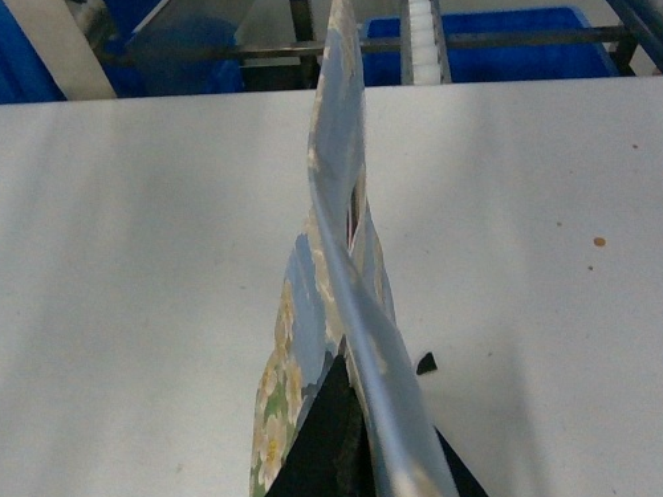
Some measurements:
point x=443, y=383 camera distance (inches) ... 8.4
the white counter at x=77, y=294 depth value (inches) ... 10.3
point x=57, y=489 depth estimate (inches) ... 8.2
